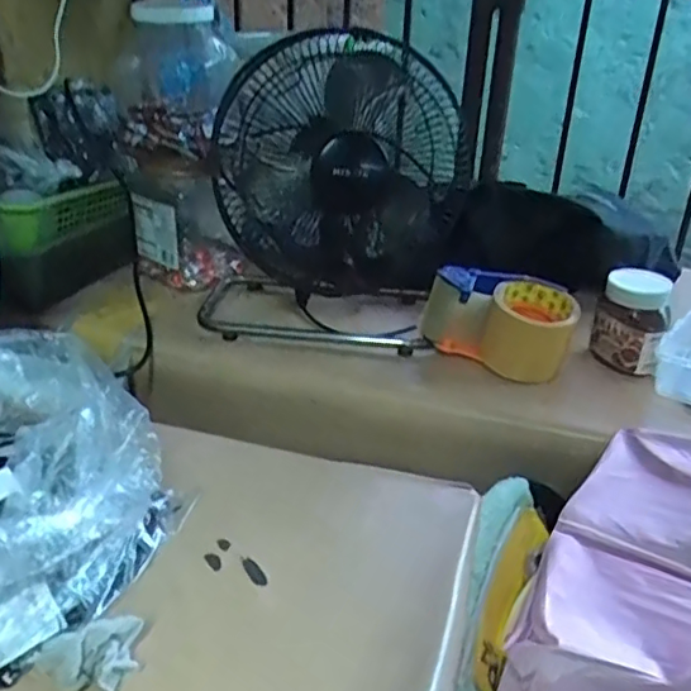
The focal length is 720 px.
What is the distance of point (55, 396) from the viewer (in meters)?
0.554

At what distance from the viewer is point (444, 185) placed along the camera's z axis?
33.28 inches

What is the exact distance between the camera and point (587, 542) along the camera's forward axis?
533mm

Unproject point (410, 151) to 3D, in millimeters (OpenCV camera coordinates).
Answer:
(76, -227, 840)

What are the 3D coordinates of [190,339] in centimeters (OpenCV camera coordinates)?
(-18.1, -0.7, 83.9)

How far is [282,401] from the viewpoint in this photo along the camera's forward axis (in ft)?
2.598

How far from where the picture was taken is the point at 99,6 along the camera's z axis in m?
1.142

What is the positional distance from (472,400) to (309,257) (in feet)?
0.939

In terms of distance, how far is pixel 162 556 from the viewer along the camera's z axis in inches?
19.73

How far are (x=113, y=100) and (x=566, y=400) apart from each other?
68.0cm

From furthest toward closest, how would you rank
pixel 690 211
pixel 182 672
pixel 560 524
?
pixel 690 211, pixel 560 524, pixel 182 672

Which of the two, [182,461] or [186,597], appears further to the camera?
[182,461]

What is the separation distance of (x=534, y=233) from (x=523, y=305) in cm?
18.3

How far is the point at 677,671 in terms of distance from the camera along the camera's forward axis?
441mm

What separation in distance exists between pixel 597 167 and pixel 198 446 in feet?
6.963

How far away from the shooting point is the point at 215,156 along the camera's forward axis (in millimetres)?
759

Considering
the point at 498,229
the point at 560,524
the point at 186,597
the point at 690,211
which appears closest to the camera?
the point at 186,597

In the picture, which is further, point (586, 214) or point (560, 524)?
point (586, 214)

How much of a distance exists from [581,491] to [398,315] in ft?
1.278

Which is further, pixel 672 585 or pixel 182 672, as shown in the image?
pixel 672 585

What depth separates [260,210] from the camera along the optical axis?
0.772 metres

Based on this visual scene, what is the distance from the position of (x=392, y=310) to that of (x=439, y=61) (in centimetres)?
164.4

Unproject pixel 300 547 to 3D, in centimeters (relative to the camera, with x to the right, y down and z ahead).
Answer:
(-3.2, 14.2, 50.7)
